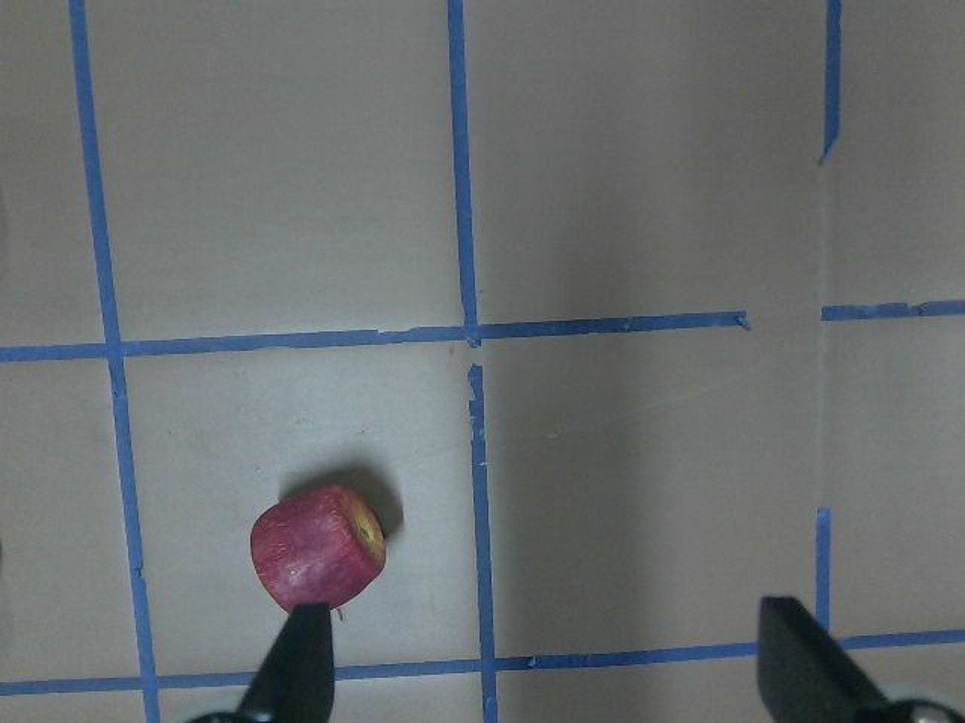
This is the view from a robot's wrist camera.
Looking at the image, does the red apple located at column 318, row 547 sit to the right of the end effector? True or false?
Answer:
False
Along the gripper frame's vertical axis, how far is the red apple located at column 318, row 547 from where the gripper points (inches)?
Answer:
3.4 in down.
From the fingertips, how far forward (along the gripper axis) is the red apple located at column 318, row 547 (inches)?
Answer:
Approx. 10.6 in.
